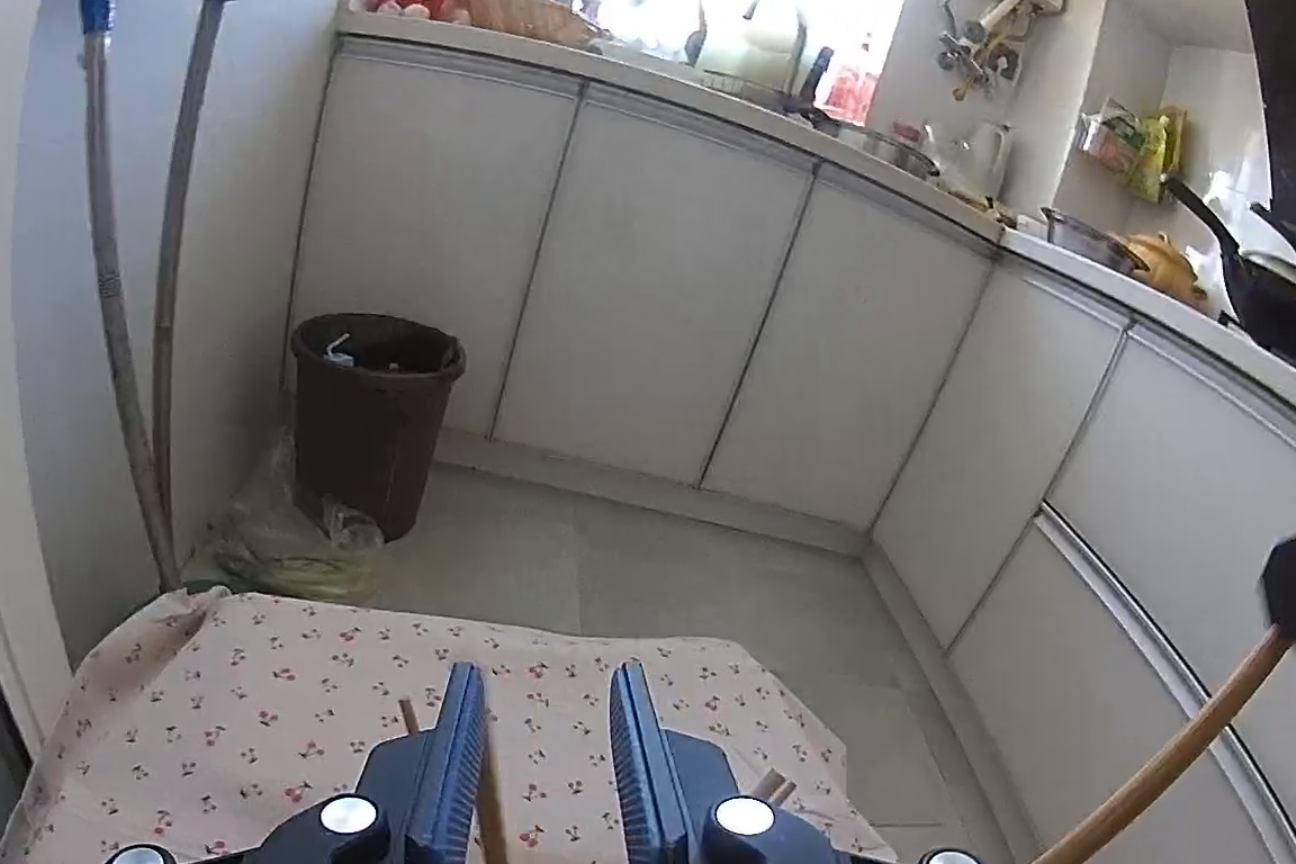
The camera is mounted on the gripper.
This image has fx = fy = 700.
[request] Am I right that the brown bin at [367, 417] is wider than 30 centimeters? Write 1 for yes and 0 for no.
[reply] 0
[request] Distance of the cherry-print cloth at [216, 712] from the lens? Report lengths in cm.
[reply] 43.1 centimeters or so.
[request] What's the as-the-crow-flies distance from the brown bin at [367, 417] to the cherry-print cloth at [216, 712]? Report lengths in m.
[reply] Around 0.552 meters, point to point.
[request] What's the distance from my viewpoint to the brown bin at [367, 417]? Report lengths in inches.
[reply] 35.9 inches, roughly.
